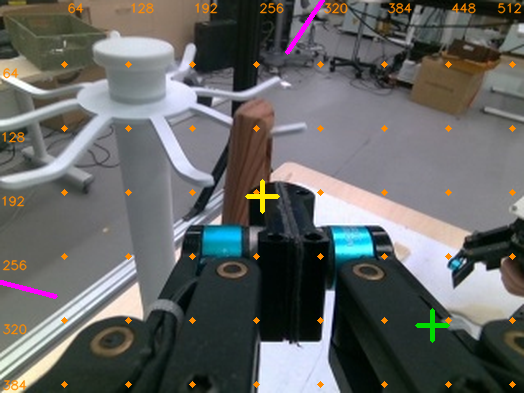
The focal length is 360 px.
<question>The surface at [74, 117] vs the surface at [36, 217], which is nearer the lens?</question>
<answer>The surface at [36, 217].</answer>
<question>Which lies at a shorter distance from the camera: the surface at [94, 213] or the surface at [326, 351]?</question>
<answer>The surface at [326, 351].</answer>
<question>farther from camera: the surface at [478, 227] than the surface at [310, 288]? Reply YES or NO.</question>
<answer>YES.</answer>
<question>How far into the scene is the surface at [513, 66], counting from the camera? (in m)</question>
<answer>3.7 m.</answer>
